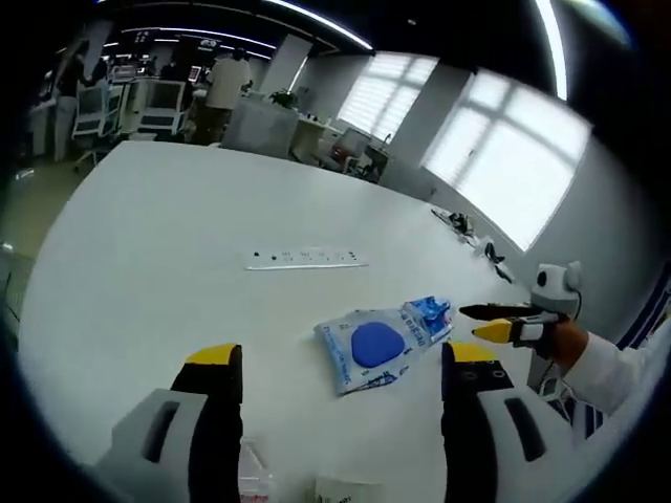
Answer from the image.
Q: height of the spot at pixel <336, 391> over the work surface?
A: It's 0cm up.
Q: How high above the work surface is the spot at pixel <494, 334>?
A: Its height is 17cm.
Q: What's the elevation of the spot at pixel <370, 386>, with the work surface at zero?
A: It's 0cm up.
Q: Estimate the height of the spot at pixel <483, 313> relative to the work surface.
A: Its height is 15cm.
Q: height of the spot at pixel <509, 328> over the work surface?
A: Its height is 19cm.
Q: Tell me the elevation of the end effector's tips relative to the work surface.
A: I'd estimate 17cm.
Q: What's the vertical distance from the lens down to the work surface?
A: It's 27cm up.
